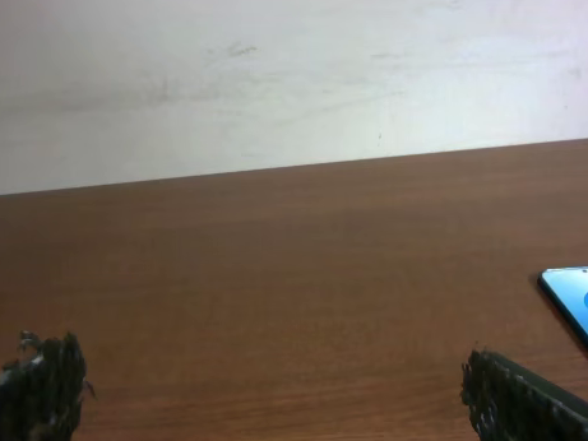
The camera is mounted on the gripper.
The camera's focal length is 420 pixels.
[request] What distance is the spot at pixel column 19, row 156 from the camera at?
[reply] 60.3 centimeters.
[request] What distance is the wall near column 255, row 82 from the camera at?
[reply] 56.5 centimeters.
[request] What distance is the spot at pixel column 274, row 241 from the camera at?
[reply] 45.9 centimeters.
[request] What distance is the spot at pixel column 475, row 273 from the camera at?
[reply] 38.3 centimeters.
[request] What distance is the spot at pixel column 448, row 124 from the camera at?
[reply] 60.4 centimeters.
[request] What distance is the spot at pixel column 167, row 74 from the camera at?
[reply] 55.4 centimeters.
